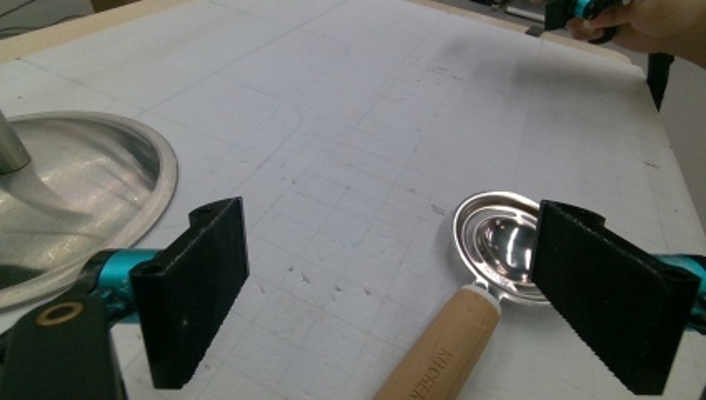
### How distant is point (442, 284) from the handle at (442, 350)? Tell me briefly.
approx 4.7 cm

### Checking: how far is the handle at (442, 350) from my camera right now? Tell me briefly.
The handle at (442, 350) sits about 14.0 cm away.

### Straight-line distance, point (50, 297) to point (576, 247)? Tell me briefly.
Approximately 19.8 cm.

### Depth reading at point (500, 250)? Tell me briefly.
About 19.4 cm from the camera.

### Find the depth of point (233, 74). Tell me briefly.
That's 30.5 cm.

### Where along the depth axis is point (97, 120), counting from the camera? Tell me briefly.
Around 23.6 cm.

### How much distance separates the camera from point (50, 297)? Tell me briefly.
It's roughly 15.5 cm from the lens.

